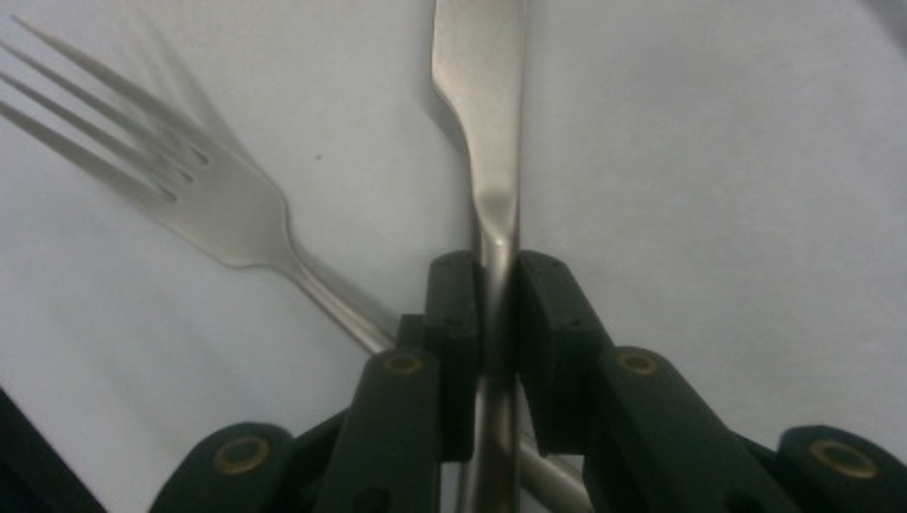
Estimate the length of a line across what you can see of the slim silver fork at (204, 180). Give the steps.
Real span: about 2.4 cm
Edge pixels: (171, 230), (226, 148)
Apparent span = sqrt((226 - 171)^2 + (230 - 148)^2) = 99 px
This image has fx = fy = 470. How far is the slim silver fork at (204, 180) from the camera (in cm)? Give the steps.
Depth = focal length * real span / apparent span = 470 * 2.4 / 99 = 11.4 cm
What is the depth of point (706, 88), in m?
0.112
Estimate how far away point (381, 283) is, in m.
0.114
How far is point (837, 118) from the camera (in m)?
0.111
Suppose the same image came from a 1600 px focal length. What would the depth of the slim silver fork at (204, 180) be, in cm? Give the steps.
Depth = focal length * real span / apparent span = 1600 * 2.4 / 99 = 38.8 cm
